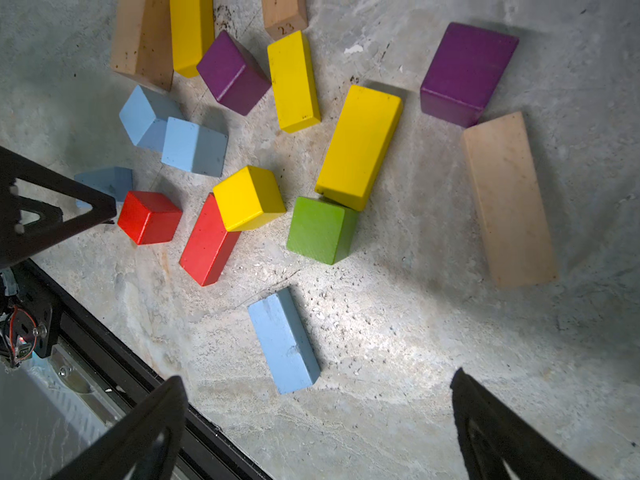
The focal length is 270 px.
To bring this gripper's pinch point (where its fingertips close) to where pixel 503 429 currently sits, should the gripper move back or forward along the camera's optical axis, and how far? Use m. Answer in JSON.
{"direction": "back", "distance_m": 0.024}

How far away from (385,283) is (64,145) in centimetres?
34.6

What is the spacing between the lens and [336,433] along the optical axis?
0.187 m

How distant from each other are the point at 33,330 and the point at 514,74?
471mm

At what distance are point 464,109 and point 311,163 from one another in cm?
9.0

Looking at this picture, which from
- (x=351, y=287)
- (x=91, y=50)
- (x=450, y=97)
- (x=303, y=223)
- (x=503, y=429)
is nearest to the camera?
(x=503, y=429)

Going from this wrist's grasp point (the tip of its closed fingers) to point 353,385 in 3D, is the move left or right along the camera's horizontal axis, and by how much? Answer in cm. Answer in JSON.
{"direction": "right", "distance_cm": 2.4}

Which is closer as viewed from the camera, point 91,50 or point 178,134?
point 178,134

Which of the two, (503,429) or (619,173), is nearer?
(503,429)

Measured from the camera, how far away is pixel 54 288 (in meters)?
0.299

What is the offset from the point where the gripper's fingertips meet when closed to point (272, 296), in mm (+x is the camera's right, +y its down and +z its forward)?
(-30, -15, 84)

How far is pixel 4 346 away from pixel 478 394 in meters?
0.488

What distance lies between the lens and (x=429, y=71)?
12.4 cm

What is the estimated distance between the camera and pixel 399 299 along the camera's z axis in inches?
6.51

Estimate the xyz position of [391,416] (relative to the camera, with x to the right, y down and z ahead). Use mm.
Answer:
(45, 104, 172)

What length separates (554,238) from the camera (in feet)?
0.449

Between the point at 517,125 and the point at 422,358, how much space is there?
12.4 cm

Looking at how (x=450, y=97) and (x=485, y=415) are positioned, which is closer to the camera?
(x=485, y=415)

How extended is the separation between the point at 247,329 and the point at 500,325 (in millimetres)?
165

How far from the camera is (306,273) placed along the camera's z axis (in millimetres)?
186

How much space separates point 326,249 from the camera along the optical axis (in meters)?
0.147

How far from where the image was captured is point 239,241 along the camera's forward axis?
0.670 feet

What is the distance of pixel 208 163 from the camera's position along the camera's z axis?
0.621 ft

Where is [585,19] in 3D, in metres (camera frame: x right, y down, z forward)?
(0.122, -0.095, 0.127)

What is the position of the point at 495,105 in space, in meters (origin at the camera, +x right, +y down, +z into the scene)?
(0.090, -0.065, 0.141)

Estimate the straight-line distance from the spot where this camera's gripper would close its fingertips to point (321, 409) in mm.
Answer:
112

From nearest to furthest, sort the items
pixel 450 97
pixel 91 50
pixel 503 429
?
pixel 503 429 → pixel 450 97 → pixel 91 50
